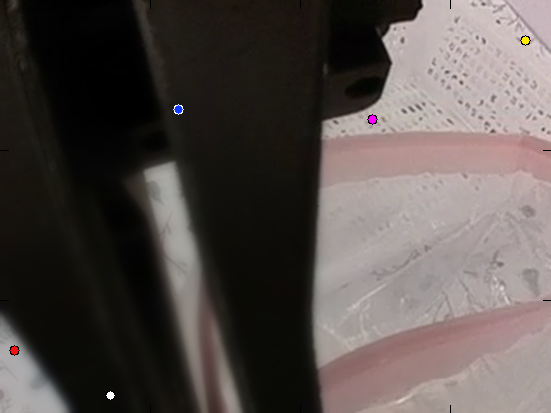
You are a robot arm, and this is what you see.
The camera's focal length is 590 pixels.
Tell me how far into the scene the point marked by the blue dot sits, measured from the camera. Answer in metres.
0.06 m
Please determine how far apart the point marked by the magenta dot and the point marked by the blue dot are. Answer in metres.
0.56 m
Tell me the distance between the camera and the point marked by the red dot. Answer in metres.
0.42 m
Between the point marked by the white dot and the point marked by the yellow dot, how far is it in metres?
0.80 m
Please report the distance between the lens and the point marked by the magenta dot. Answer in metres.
0.60 m
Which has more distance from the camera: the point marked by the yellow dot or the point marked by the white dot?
the point marked by the yellow dot
